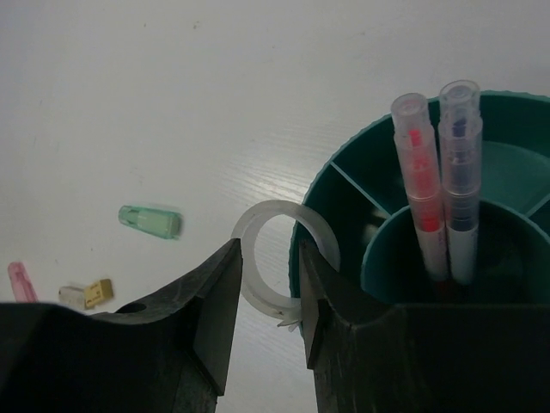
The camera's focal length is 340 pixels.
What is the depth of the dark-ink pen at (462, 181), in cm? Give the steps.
Actual span ≈ 1.0 cm
Opposite edges: (442, 181), (480, 182)
Span in pixels = √((480 − 442)² + (182 − 181)²) = 38 px
Depth = focal length × actual span / span in pixels = 340 × 1.0 / 38 = 8.9 cm
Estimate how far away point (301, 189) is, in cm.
27.2
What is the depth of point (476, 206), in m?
0.103
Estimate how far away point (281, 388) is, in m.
0.267
